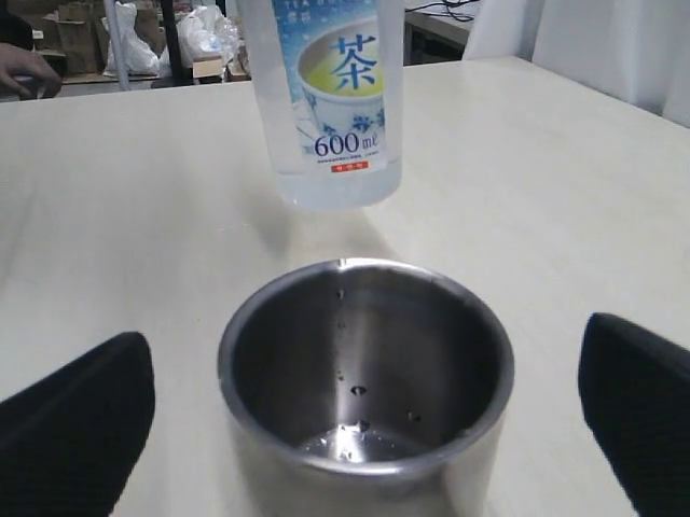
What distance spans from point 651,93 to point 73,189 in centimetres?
51.1

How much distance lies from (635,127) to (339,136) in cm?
36.5

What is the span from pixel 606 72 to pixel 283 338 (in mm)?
521

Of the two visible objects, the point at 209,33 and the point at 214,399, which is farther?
the point at 209,33

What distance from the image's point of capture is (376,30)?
0.678 feet

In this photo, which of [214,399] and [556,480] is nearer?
[556,480]

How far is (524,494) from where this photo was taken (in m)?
0.183

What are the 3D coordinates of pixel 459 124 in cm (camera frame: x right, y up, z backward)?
(10.6, 10.2, -48.5)

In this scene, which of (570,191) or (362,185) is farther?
(570,191)

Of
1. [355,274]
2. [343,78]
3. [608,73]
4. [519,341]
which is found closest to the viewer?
[355,274]

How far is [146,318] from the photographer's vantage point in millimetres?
258

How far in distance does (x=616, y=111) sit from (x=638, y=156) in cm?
11.0

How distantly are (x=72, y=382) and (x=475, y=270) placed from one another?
0.244m

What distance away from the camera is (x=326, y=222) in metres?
0.336

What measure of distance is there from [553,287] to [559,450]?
4.08 inches

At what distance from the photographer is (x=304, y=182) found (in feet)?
0.810

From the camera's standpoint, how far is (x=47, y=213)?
1.125 feet

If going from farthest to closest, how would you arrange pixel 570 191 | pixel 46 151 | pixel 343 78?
pixel 46 151, pixel 570 191, pixel 343 78

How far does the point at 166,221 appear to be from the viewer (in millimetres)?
336

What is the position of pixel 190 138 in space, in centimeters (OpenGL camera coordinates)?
(-13.0, 8.4, -45.3)

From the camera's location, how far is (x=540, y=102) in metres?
0.536

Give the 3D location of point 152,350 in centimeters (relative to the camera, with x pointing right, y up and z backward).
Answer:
(-8.6, -5.1, -24.0)

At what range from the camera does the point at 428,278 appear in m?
0.164
